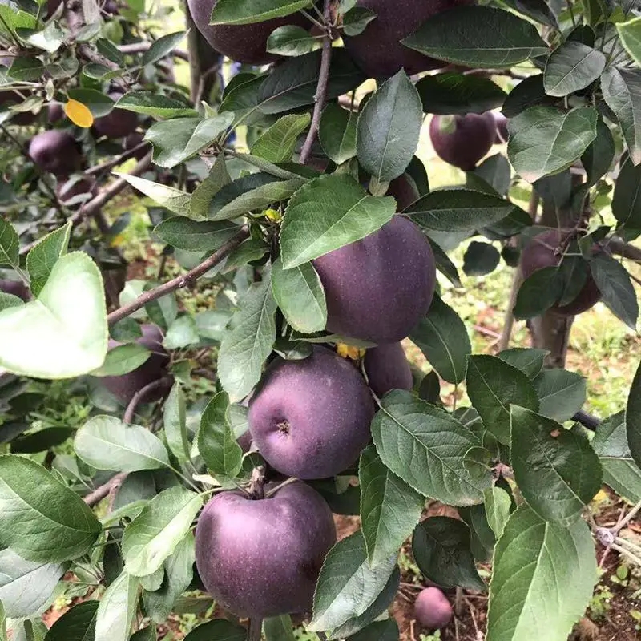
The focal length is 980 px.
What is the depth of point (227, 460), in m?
0.585
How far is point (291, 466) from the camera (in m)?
0.592
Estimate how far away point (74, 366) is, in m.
0.392
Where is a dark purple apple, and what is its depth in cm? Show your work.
Location: (264, 550)
Edge pixels: (203, 583), (330, 513)
Apparent size = √((330 − 203)² + (583 − 513)²) = 145 px
Physical size ≈ 8.7 cm
Depth = focal length × physical size ÷ apparent size = 980 × 8.7 ÷ 145 = 58.8 cm
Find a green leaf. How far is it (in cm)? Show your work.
Location: (478, 38)
Edge pixels: (405, 38), (544, 42)
Apparent size = √((544 − 405)² + (42 − 38)²) = 139 px
Physical size ≈ 7.9 cm
Depth = focal length × physical size ÷ apparent size = 980 × 7.9 ÷ 139 = 55.7 cm
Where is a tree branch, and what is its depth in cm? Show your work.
Location: (179, 280)
Edge pixels: (110, 323), (247, 235)
Apparent size = √((247 − 110)² + (323 − 235)²) = 163 px
Physical size ≈ 9.3 cm
Depth = focal length × physical size ÷ apparent size = 980 × 9.3 ÷ 163 = 55.9 cm
